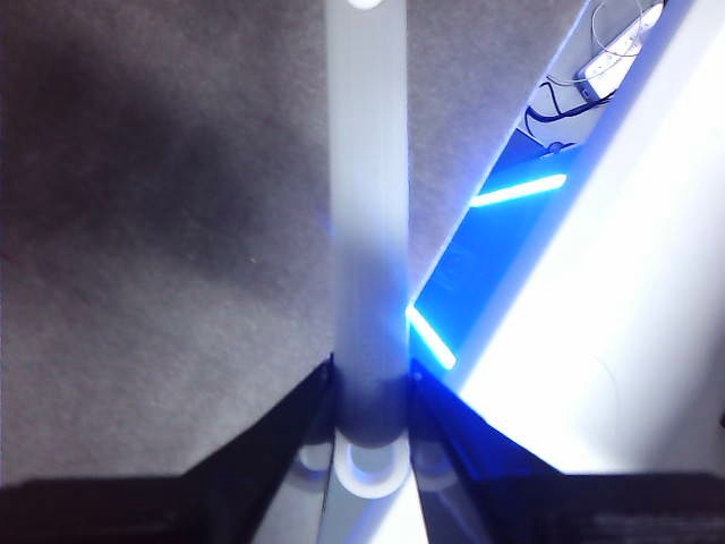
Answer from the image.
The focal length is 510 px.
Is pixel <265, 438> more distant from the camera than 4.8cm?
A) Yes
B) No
A
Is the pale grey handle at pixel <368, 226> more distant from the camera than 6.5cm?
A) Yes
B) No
A
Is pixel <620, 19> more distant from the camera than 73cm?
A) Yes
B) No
A
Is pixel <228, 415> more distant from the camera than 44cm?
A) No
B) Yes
A
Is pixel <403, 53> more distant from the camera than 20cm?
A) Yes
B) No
B
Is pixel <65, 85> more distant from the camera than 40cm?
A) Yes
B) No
B
